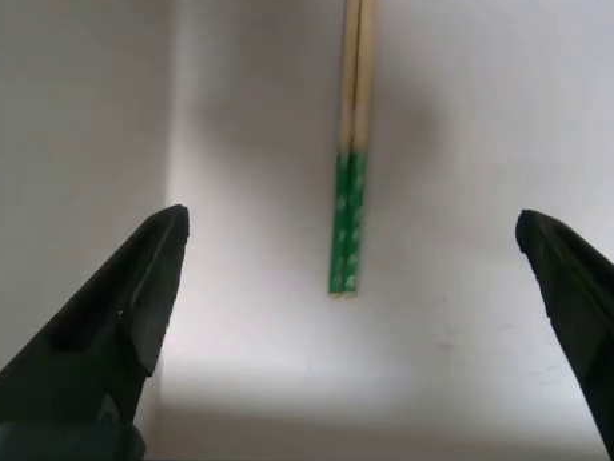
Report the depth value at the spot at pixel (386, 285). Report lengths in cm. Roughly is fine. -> Approximately 23cm.
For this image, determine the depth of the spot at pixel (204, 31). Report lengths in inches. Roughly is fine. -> Maybe 9in.
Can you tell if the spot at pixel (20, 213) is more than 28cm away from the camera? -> no
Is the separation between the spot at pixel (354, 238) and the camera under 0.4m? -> yes
